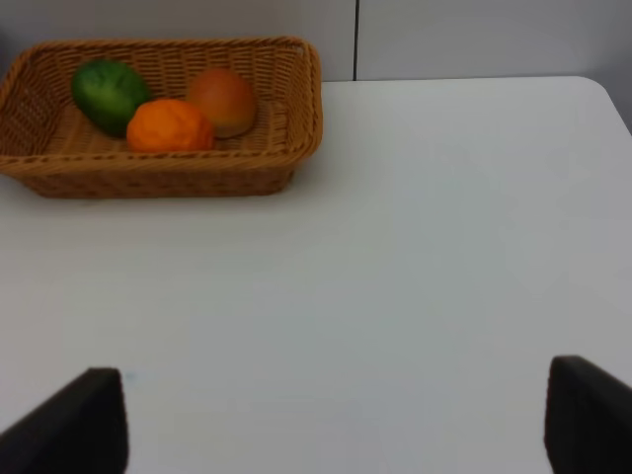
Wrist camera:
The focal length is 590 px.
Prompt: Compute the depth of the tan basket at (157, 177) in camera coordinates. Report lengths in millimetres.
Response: Somewhere near 507 millimeters.

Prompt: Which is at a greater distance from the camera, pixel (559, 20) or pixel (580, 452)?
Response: Probably pixel (559, 20).

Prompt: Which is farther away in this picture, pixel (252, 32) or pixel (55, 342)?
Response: Pixel (252, 32).

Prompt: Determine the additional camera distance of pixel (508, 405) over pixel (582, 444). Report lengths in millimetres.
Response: It's 299 millimeters farther away.

